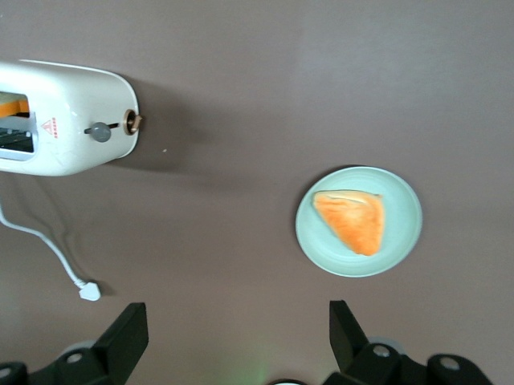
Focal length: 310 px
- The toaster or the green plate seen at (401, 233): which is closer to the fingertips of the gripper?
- The toaster
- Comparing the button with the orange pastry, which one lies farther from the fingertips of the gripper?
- The orange pastry
